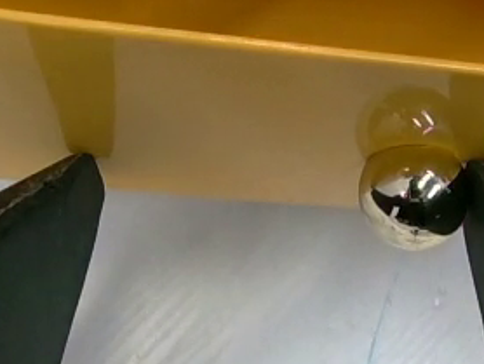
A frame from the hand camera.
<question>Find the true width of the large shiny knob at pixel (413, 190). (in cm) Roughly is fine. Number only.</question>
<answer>2</answer>
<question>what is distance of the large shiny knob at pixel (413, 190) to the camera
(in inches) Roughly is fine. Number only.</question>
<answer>5</answer>
